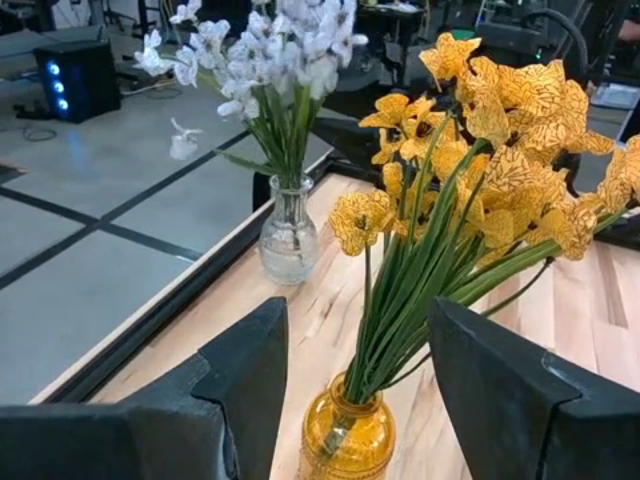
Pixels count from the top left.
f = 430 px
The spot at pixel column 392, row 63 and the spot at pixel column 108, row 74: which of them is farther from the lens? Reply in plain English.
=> For the spot at pixel column 392, row 63 versus the spot at pixel column 108, row 74, the deeper object is the spot at pixel column 108, row 74.
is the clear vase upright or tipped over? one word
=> Upright
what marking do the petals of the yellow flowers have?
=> They have a network of thin dark vein-like lines.
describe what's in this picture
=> Two dark gripper fingers reach toward yellow flowers in an amber vase on a wooden table, with white flowers in a clear vase behind and a workshop-like room in the background.
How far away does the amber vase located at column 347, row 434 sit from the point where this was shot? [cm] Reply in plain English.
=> The amber vase located at column 347, row 434 lies at roughly 27cm from the camera.
